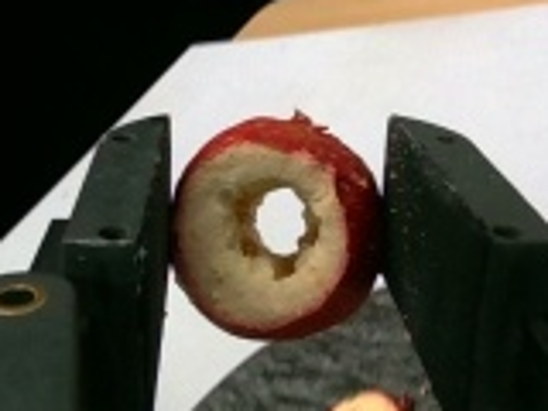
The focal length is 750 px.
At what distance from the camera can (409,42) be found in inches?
17.55

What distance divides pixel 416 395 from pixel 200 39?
1.523m

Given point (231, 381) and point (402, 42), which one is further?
point (402, 42)

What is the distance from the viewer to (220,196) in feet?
0.305

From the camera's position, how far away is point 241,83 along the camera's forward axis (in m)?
0.531

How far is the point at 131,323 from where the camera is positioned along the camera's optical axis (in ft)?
0.239

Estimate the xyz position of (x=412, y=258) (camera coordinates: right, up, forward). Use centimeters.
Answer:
(1.7, -0.6, 9.4)

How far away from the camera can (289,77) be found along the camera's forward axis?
0.498 m

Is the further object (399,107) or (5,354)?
(399,107)

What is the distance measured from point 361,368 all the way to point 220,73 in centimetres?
35.0

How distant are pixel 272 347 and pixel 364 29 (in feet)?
0.918

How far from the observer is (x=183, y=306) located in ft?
1.203

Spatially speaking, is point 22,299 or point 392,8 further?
point 392,8

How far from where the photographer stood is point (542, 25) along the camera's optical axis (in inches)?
15.16

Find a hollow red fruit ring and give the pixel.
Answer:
[279,231]

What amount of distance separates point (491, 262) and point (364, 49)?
40.9 centimetres

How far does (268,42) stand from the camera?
56.3 centimetres

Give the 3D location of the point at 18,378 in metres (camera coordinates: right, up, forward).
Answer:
(-0.020, -0.013, 0.058)
